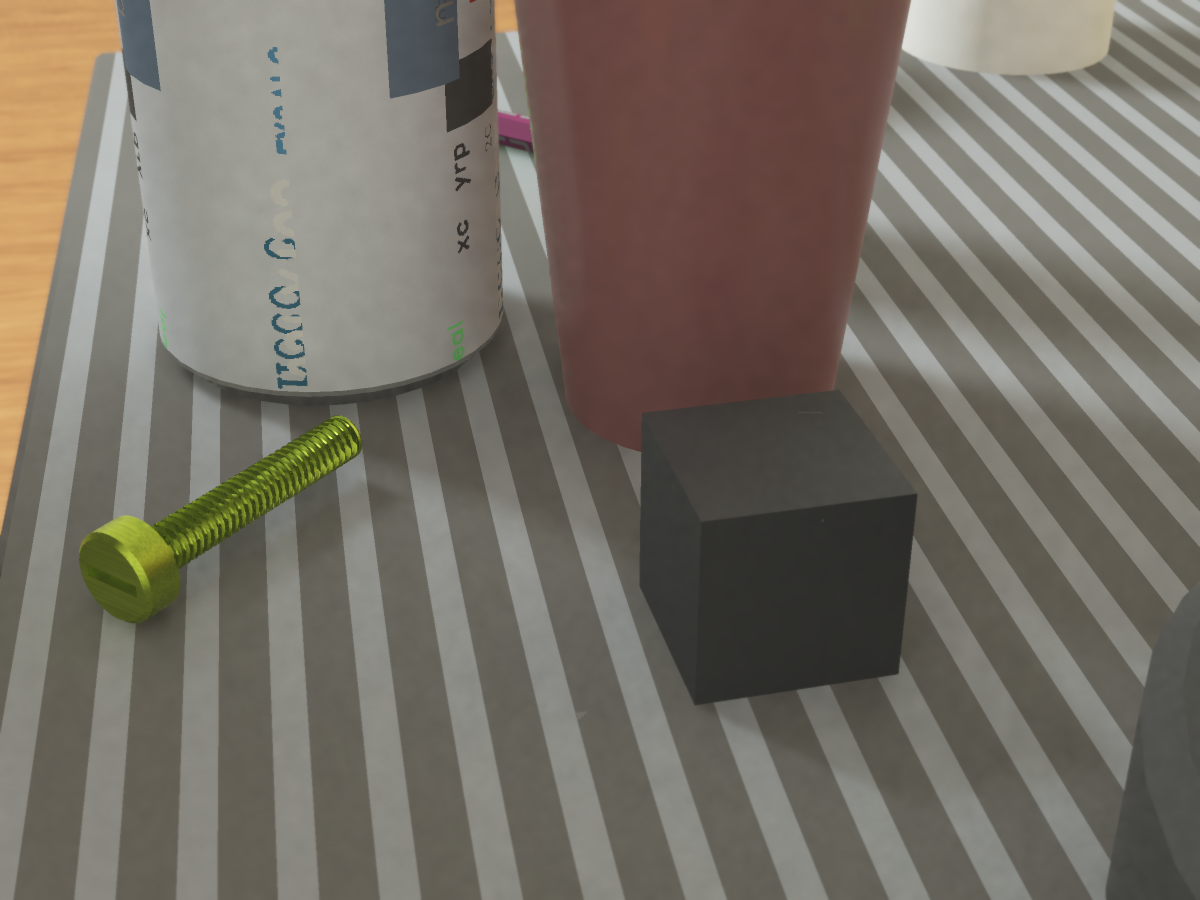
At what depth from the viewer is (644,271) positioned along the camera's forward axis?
292 millimetres

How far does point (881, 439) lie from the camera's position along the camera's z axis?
0.317m

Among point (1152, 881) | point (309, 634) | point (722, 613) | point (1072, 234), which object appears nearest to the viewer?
point (1152, 881)

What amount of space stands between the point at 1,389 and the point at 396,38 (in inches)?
67.03

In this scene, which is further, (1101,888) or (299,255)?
(299,255)

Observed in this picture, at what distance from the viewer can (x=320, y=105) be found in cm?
29.6

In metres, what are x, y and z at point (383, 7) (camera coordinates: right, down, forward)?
(-0.035, -0.071, 0.291)

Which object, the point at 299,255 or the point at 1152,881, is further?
the point at 299,255

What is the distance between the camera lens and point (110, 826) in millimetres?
231

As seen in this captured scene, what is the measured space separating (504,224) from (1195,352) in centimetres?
14.9

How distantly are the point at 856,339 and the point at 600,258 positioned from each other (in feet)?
0.249

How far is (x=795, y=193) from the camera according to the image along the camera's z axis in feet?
0.931

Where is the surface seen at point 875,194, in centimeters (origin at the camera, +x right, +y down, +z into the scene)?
(6.3, -5.9, 41.6)

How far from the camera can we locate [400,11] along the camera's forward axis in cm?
29.4

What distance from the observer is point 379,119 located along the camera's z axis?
0.985ft

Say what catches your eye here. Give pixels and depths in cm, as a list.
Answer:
- cube [773,545]: 24.2 cm

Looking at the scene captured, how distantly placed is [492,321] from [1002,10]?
0.695ft

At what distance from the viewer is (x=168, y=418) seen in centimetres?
32.4
